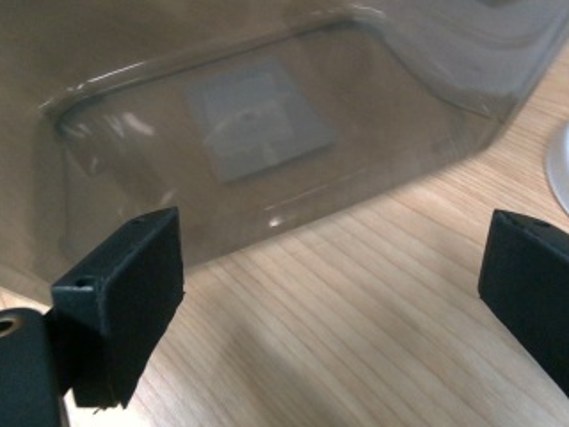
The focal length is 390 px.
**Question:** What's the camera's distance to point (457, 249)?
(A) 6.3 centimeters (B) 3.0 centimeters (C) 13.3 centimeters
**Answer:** C

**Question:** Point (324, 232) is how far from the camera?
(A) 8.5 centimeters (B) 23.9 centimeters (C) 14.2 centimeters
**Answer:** C

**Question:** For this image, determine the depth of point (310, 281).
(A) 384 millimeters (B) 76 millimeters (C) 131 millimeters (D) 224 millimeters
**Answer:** C

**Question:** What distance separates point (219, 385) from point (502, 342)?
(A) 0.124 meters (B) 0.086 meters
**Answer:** B

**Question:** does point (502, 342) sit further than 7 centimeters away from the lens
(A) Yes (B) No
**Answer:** A

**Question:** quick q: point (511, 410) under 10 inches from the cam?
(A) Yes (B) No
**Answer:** A

